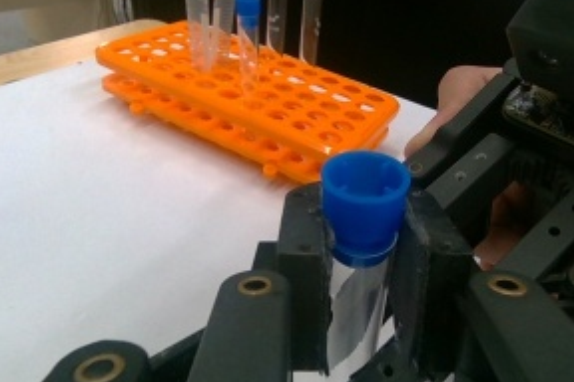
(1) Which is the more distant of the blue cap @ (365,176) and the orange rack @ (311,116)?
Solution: The orange rack
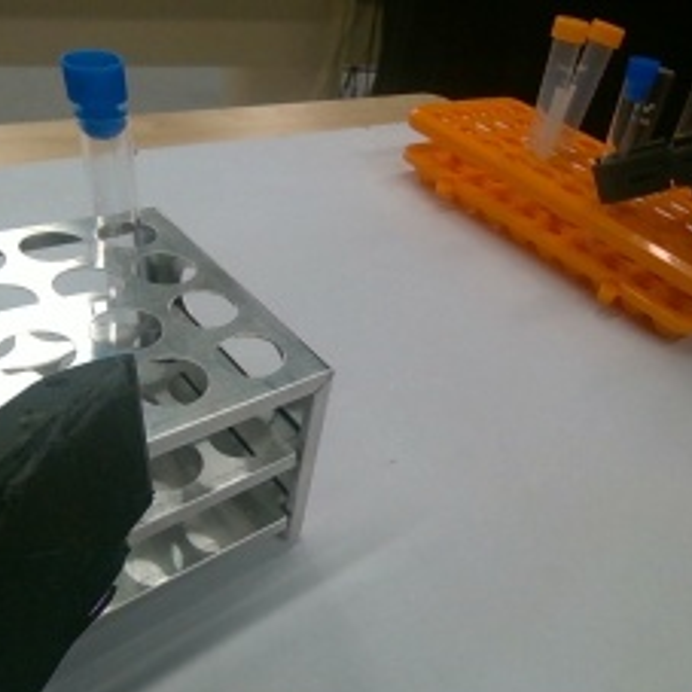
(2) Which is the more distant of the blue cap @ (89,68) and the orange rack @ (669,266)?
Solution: The orange rack
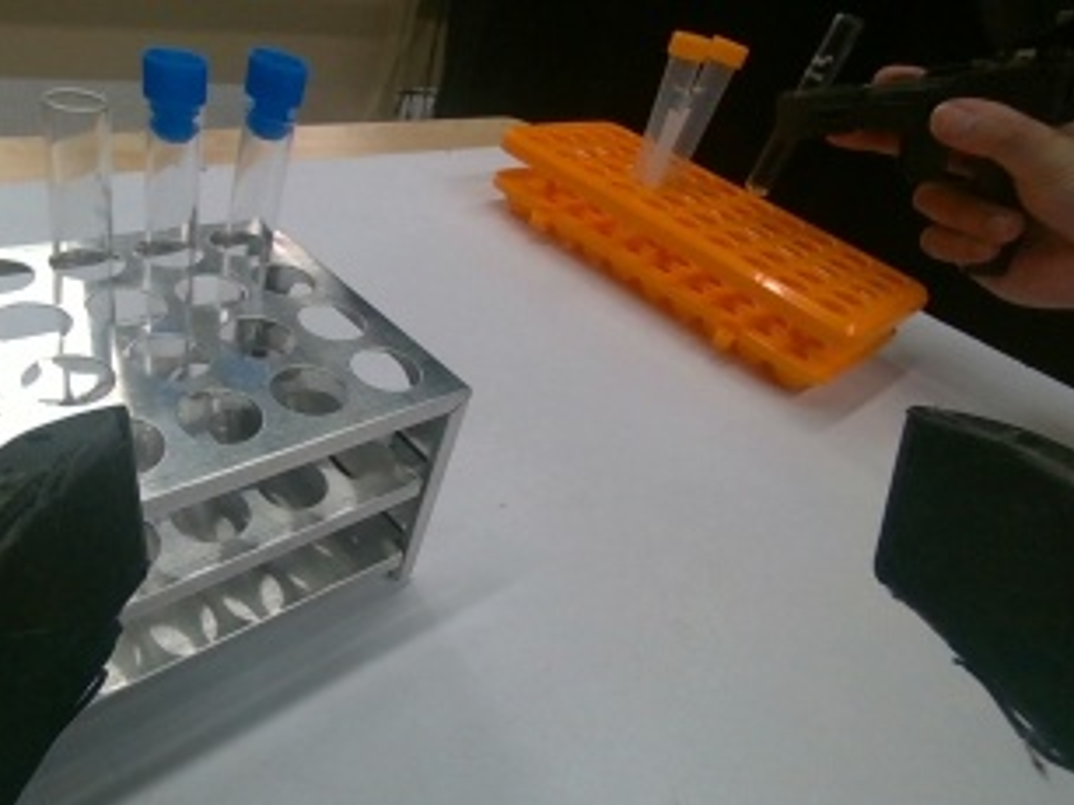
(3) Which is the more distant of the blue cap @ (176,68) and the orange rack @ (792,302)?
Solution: The orange rack
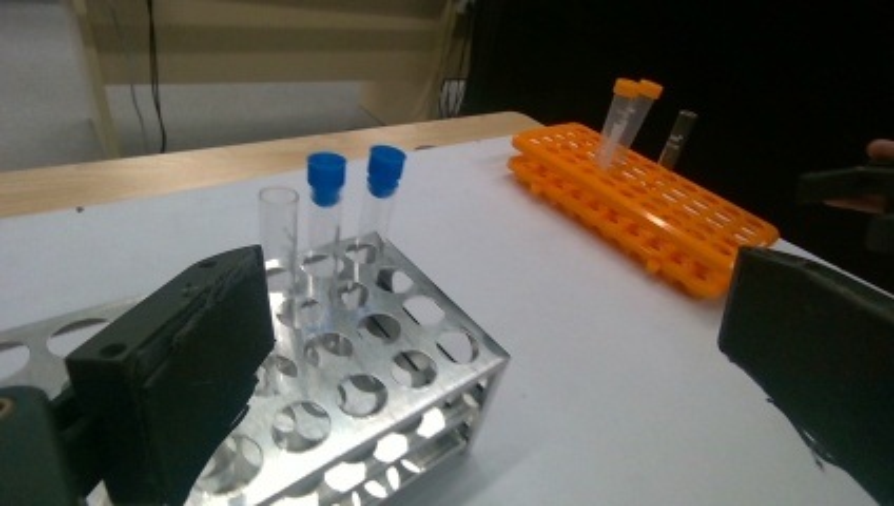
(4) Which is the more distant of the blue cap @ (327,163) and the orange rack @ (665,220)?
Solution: The orange rack
